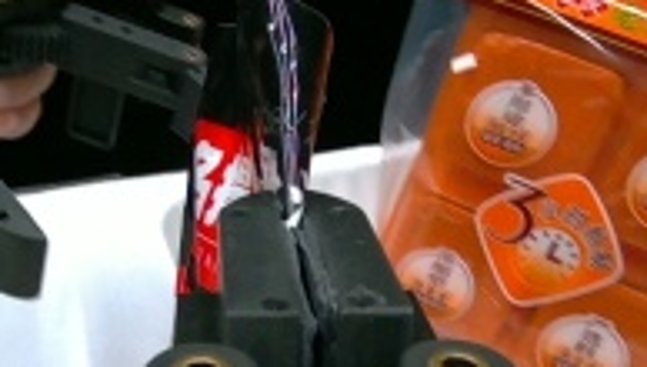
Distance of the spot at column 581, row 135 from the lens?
The depth is 30.6 cm.

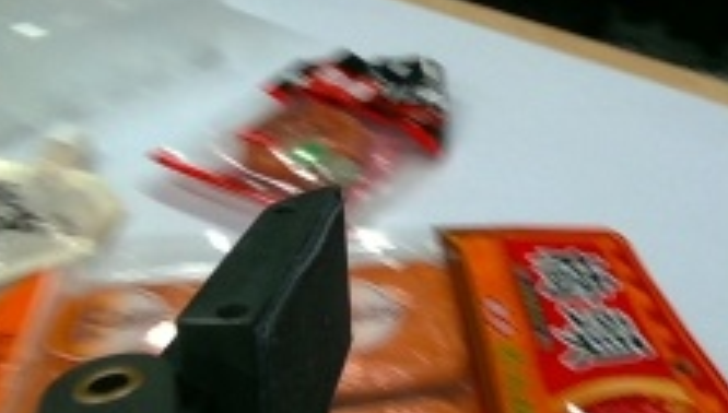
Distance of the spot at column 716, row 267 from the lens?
The depth is 29.8 cm.

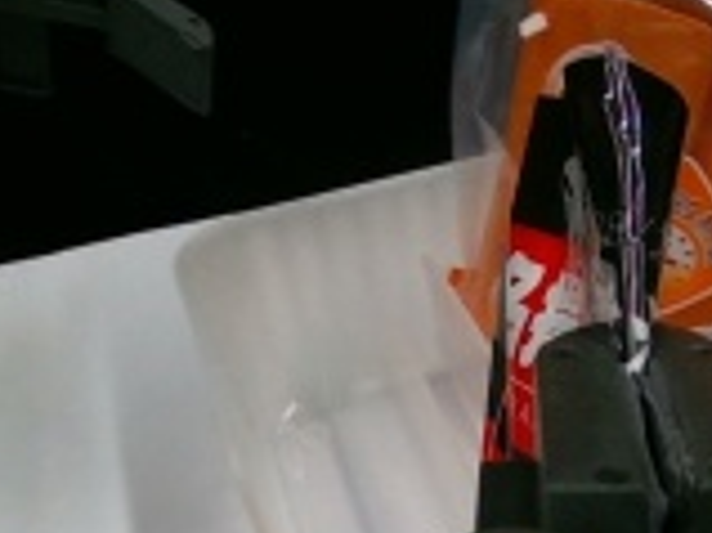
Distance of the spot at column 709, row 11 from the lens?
The depth is 29.8 cm.

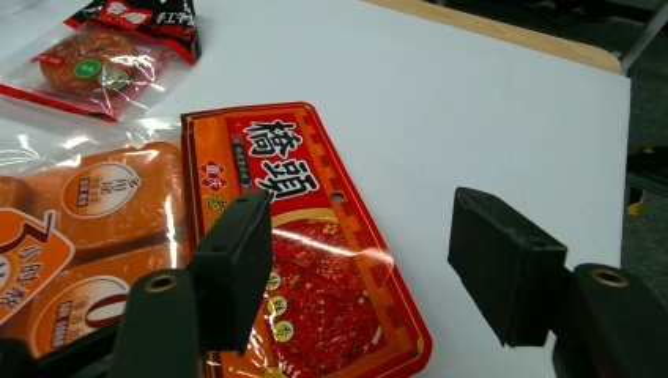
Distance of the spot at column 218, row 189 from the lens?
The depth is 18.0 cm.

